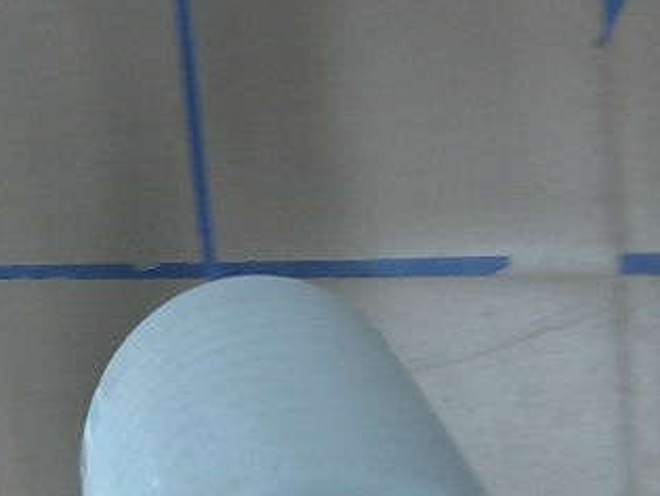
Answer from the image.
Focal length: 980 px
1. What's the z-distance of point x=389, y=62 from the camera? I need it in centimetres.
51.7 cm
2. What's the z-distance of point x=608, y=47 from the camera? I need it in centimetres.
45.7 cm
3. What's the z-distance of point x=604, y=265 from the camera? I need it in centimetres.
47.1 cm
